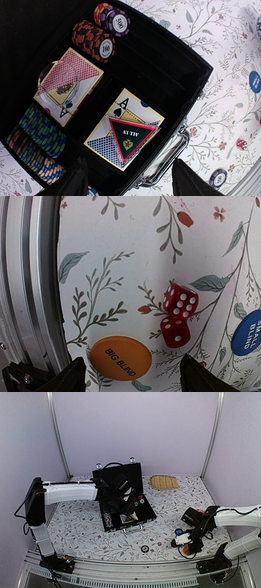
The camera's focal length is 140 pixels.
Horizontally, the metal rail at column 24, row 277 is offset from the gripper to the left.
Measured in the wrist cam image, the metal rail at column 24, row 277's vertical distance from the end effector's aim line is 6.2 centimetres up.
Looking down the gripper's axis, the fingertips are behind the metal rail at column 24, row 277 by 1.8 centimetres.
